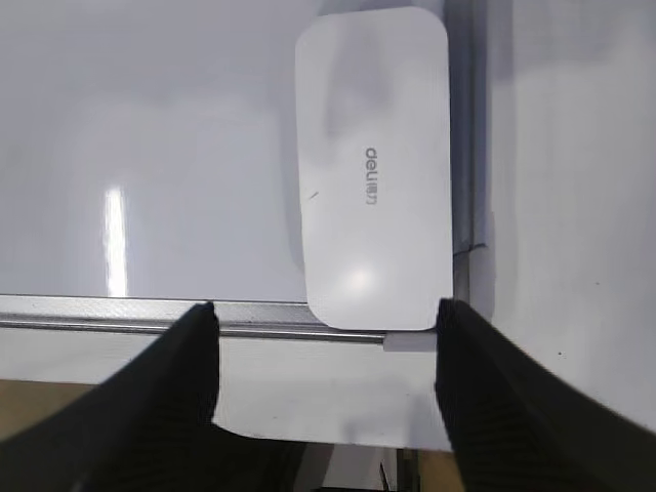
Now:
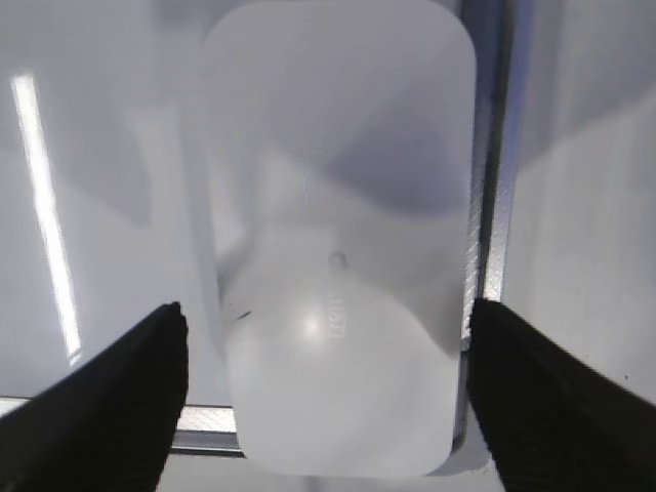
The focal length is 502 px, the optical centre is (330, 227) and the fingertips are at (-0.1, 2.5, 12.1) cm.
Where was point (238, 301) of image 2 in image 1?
[310, 186]
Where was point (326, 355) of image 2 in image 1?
[365, 218]
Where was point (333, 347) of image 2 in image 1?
[369, 212]
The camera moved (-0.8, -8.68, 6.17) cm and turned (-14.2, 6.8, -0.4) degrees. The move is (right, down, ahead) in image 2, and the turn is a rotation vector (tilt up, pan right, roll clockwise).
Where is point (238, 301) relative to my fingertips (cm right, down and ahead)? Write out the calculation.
Same point in image 1: (310, 186)
Lens distortion: small
Without the rotation = (310, 186) rotated by (14.2, -6.8, 0.4) degrees = (247, 54)
Shift in y = 54 - 301 = -247 px
Pixels from centre = 54 - 227 = -173 px
Depth = (focal length * move down - pixels from centre * move ahead) / shift = (502 * (-8.68) - (-173) * 6.17) / (-247) = (-4357.36 - (-1067.41)) / (-247) = -3289.95 / (-247) = 13.3 cm
Right of the camera = (x - centre x) * depth / focal length = (238 - 330) * 13.3 / 502 = -2.4 cm
Down from the camera = (y - centre y) * depth / focal length = (301 - 227) * 13.3 / 502 = 2.0 cm
From the fingertips = (right, down, depth) - fingertips = (-2.4, 2.0, 13.3) - (-0.1, 2.5, 12.1) = (-2.3, -0.5, 1.2) cm
Between the fingers? maybe
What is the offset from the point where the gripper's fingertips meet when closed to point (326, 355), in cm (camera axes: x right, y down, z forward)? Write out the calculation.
Same point in image 1: (365, 218)
Lens distortion: small
Without the rotation = (365, 218) rotated by (14.2, -6.8, 0.4) degrees = (306, 90)
Shift in y = 90 - 355 = -265 px
Pixels from centre = 90 - 227 = -137 px
Depth = (focal length * move down - pixels from centre * move ahead) / shift = (502 * (-8.68) - (-137) * 6.17) / (-265) = (-4357.36 - (-845.29)) / (-265) = -3512.07 / (-265) = 13.3 cm
Right of the camera = (x - centre x) * depth / focal length = (326 - 330) * 13.3 / 502 = -0.1 cm
Down from the camera = (y - centre y) * depth / focal length = (355 - 227) * 13.3 / 502 = 3.4 cm
From the fingertips = (right, down, depth) - fingertips = (-0.1, 3.4, 13.3) - (-0.1, 2.5, 12.1) = (0.0, 0.9, 1.2) cm
Between the fingers? maybe
